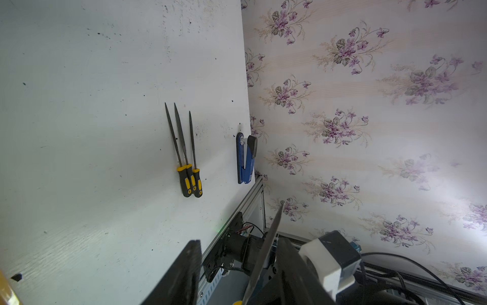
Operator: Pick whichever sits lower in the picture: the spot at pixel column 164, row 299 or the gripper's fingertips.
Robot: the spot at pixel column 164, row 299
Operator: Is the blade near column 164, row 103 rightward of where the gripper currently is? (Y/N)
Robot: N
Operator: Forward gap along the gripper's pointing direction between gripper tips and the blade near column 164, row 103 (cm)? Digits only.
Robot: 24.4
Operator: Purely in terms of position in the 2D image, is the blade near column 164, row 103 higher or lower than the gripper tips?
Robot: higher
